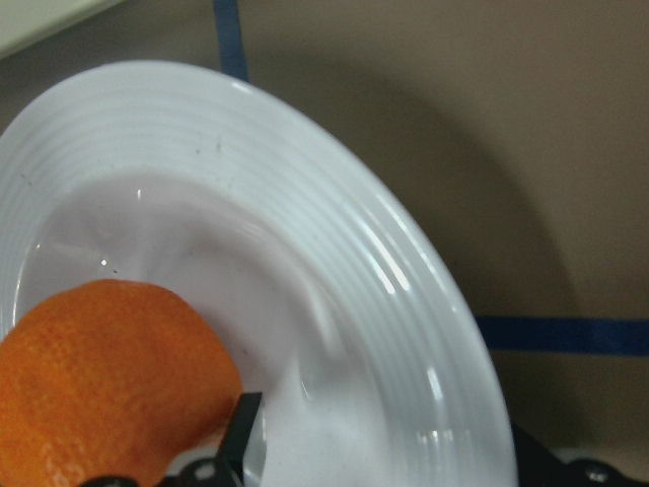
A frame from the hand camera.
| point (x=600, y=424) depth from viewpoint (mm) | 128 |
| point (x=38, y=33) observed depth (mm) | 194 |
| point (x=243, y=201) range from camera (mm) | 133 |
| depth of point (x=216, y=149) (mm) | 132 |
